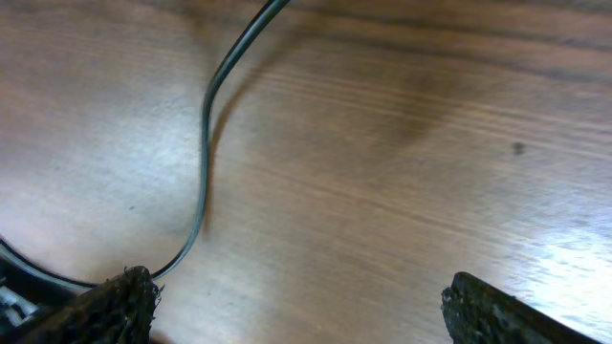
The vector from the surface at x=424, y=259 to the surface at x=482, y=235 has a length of 30 millimeters.
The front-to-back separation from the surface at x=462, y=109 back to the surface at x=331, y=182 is 37 millimeters.
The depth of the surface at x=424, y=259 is 152 millimeters.
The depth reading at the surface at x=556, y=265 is 128 millimeters.
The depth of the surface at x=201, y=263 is 230 millimeters.
